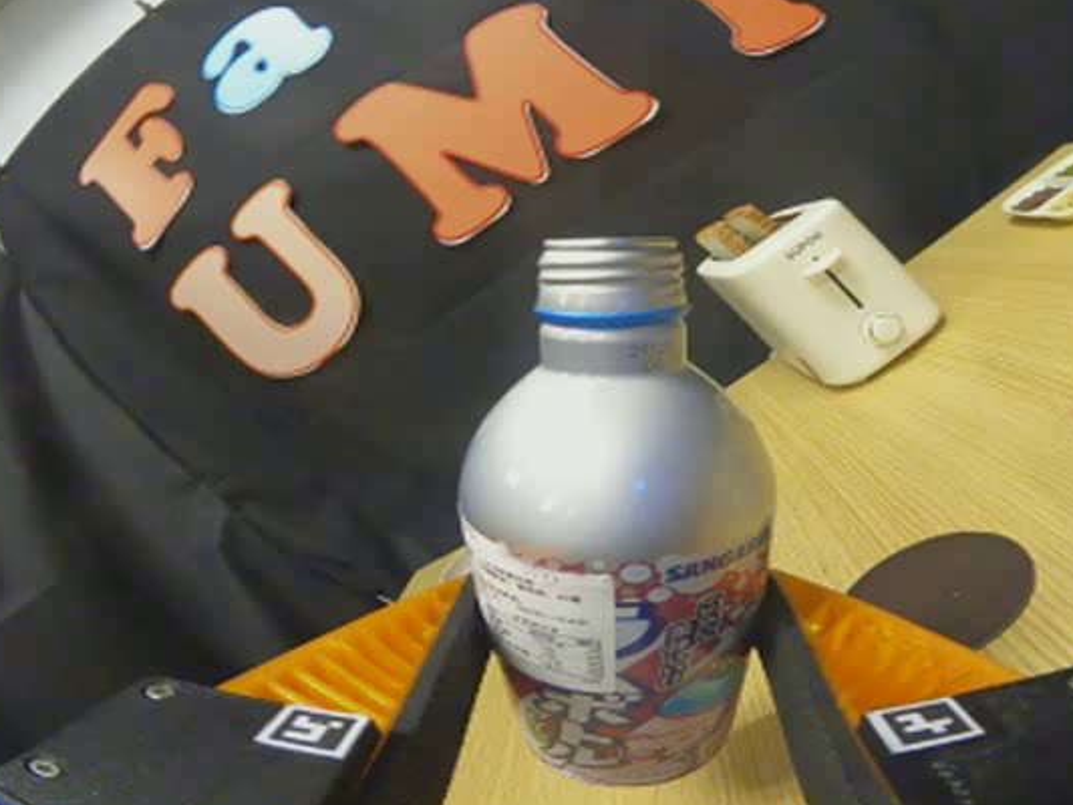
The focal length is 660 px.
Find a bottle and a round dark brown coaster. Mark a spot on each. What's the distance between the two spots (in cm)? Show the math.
Bottle: pixel (615, 475), depth ~ 10.5 cm
Round dark brown coaster: pixel (955, 582), depth ~ 25.7 cm
Offset across the image ~ 19.0 cm
Depth offset = 25.7 - 10.5 = 15.2 cm
Straight-line distance = sqrt(offset across the image**2 + depth offset**2) = sqrt(19.0**2 + 15.2**2) = 24.3 cm
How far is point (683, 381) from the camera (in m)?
0.116
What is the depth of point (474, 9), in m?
0.770
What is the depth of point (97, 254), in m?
0.922
